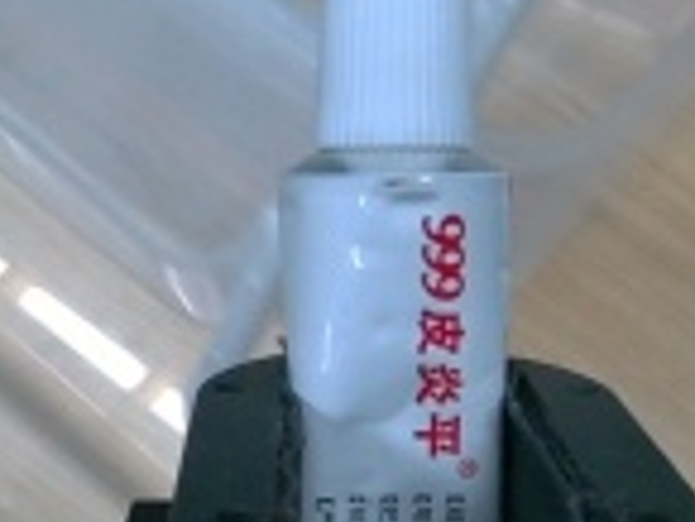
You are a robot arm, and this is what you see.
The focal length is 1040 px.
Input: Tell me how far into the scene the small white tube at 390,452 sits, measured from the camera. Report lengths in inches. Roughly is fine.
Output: 4 inches
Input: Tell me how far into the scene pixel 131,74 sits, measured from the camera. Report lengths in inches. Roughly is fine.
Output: 14 inches
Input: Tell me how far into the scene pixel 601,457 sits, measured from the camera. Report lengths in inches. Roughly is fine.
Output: 3 inches
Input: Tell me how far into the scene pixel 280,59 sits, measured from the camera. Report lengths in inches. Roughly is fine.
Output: 14 inches
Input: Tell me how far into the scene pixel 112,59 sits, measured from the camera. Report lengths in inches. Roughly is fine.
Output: 14 inches
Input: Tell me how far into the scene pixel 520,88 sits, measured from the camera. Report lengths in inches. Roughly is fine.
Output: 14 inches
